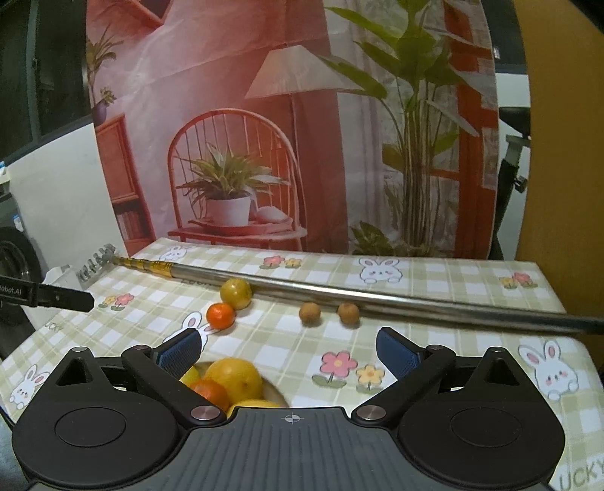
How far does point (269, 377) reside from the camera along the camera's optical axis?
313 millimetres

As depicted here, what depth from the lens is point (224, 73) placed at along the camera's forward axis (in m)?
0.608

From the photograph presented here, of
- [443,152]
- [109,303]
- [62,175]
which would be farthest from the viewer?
[62,175]

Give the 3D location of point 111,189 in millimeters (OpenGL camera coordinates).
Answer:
(-700, 298, -921)

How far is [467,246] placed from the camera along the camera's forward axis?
0.659 m

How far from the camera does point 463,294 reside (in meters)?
0.393

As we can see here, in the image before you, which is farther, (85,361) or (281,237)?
(281,237)

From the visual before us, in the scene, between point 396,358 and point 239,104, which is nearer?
point 396,358

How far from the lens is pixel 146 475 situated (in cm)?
3.5

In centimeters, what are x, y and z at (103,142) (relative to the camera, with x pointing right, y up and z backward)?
(-70.7, 46.5, -82.7)

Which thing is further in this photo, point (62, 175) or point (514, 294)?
point (62, 175)

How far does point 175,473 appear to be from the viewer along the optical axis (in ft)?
0.123

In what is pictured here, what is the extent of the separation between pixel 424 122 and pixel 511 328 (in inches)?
19.30

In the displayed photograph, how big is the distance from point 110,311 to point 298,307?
0.372 metres

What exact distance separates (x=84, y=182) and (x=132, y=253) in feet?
2.125

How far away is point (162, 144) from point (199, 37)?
36.0 cm

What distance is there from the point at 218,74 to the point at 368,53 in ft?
1.275

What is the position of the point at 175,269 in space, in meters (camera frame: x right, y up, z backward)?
(-0.230, -0.008, -0.541)

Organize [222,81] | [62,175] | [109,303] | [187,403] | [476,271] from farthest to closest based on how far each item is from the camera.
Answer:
[62,175] → [222,81] → [109,303] → [476,271] → [187,403]

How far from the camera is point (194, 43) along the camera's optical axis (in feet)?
1.888

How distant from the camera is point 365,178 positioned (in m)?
0.666

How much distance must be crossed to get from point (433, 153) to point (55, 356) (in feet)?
2.976

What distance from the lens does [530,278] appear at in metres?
0.386
